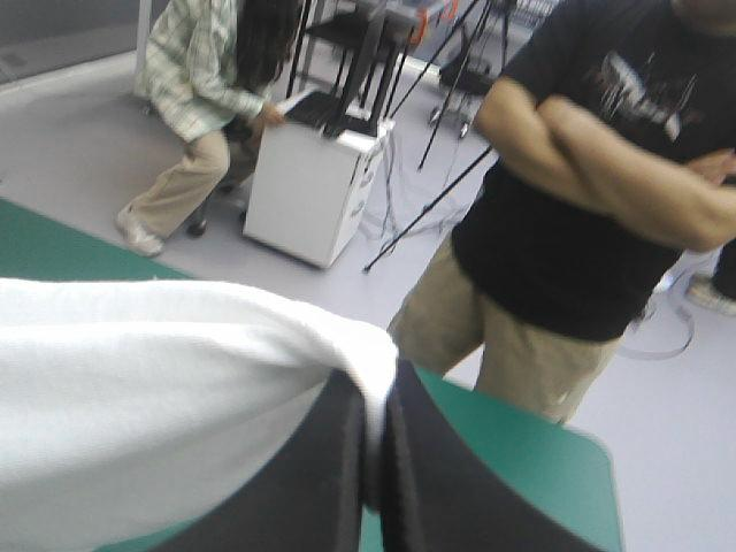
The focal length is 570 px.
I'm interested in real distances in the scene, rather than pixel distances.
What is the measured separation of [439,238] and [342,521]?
8.755ft

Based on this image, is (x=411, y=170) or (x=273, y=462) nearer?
(x=273, y=462)

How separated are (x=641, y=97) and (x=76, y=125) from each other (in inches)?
105.06

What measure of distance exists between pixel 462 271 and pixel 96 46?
3.28m

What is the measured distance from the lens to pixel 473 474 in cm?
7.7

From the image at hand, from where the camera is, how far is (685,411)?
2070 mm

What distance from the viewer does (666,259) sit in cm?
75.4

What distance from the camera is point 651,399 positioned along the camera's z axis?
2.08 meters

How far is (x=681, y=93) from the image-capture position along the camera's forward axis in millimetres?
633

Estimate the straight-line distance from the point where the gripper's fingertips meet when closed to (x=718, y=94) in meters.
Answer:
0.65

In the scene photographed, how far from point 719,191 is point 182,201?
1.74 meters

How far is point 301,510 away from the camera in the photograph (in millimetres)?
67

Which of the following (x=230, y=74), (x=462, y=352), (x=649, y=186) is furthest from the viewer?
(x=230, y=74)

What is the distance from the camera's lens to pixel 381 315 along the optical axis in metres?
2.09

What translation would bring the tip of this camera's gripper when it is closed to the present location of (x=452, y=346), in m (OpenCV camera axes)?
(0.157, 0.148, 0.923)

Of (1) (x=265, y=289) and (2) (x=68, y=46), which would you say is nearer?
(1) (x=265, y=289)

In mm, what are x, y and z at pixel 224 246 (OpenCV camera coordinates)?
(-548, -10, 2201)

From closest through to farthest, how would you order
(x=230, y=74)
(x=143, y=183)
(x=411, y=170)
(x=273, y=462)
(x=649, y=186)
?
(x=273, y=462)
(x=649, y=186)
(x=230, y=74)
(x=143, y=183)
(x=411, y=170)

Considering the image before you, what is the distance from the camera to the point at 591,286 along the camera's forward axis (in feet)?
2.60

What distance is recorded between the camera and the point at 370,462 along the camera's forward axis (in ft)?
0.34

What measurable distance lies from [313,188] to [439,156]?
1.56m

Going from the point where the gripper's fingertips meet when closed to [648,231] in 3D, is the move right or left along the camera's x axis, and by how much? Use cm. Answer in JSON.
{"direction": "right", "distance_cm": 32.0}

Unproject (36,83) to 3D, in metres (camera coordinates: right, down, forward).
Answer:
(-1.702, -0.855, 2.956)

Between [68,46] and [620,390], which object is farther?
[68,46]

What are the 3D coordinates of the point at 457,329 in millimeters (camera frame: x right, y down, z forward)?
(162, 144, 1019)

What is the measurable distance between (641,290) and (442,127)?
3.35 meters

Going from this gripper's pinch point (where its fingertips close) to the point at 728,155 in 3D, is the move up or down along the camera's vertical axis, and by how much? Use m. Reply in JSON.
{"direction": "up", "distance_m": 0.133}
